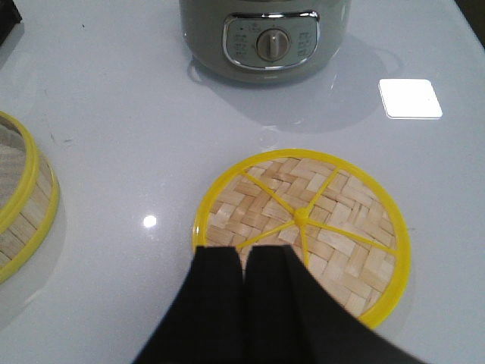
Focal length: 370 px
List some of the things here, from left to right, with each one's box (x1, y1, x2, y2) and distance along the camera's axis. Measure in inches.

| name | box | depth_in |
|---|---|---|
| yellow woven bamboo basket | [0, 111, 60, 283] | 14.8 |
| black object | [134, 246, 423, 364] | 3.4 |
| yellow woven bamboo lid | [192, 149, 411, 328] | 14.6 |
| white square | [379, 79, 443, 119] | 21.2 |

